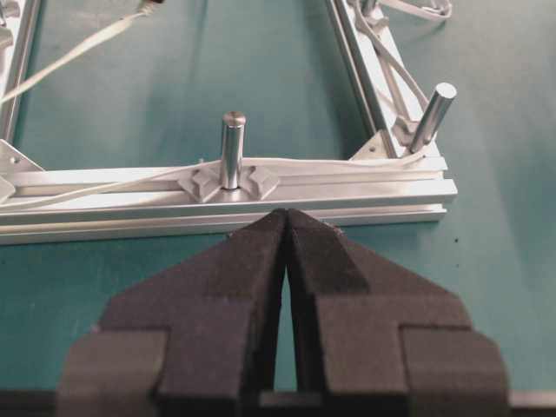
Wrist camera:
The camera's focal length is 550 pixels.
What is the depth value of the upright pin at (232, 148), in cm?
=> 29.5
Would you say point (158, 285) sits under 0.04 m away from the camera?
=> No.
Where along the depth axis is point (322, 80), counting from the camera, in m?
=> 0.433
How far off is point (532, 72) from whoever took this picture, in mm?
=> 469
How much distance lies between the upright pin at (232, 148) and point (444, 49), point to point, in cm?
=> 26.9
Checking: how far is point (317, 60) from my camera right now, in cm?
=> 44.7
